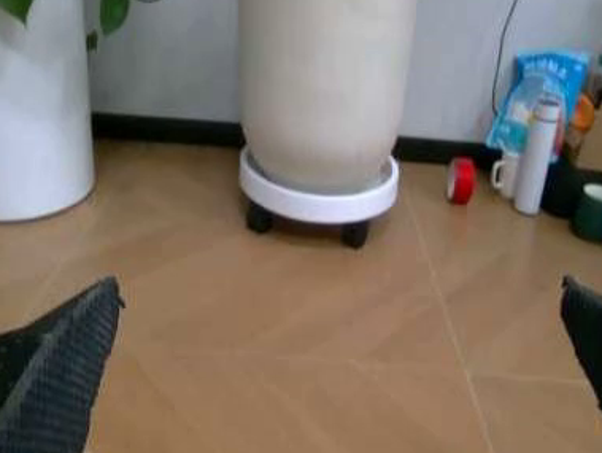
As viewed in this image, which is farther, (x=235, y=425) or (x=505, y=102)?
(x=505, y=102)

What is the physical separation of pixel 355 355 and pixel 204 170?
769 millimetres

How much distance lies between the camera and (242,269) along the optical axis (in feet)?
3.685

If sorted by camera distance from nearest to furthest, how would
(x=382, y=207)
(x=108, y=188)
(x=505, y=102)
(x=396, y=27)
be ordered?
(x=396, y=27)
(x=382, y=207)
(x=108, y=188)
(x=505, y=102)

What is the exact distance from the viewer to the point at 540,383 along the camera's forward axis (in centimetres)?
90.4

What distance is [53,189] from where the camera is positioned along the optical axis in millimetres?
1234

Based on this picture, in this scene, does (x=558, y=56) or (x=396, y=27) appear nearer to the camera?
(x=396, y=27)

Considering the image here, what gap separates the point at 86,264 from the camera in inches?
42.84

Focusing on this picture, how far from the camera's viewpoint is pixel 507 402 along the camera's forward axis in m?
0.859

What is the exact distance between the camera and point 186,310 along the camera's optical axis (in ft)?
3.254

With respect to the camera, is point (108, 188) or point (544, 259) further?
point (108, 188)

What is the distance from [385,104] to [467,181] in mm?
405

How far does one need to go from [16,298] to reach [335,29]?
743mm

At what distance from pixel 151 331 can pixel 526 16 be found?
127.8cm

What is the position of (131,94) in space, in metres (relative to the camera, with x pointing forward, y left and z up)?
(1.661, 0.548, 0.315)

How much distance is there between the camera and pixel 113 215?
1.273 metres

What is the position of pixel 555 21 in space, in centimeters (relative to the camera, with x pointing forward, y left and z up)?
(156.1, -74.2, 44.6)

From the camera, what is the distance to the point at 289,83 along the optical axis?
1.092 m

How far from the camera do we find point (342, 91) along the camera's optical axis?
1085mm

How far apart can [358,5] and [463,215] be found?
1.909 ft

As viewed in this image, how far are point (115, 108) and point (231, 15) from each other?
1.463 feet

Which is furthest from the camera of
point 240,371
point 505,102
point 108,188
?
point 505,102

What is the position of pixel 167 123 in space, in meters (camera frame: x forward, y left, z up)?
(1.669, 0.433, 0.247)
